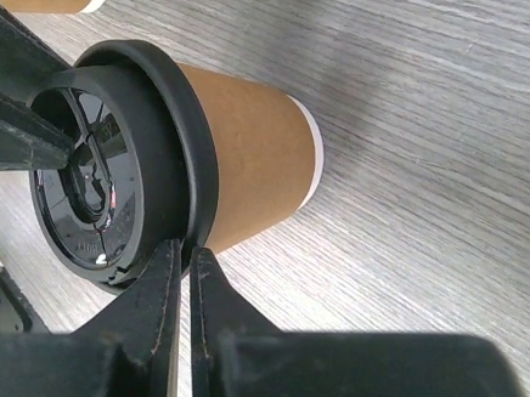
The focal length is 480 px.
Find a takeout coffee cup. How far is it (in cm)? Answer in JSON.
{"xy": [202, 158], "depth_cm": 13.9}
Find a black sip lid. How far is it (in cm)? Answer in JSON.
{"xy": [118, 200], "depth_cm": 14.6}
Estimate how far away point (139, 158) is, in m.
0.134
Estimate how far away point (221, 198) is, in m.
0.151
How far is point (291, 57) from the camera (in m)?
0.216
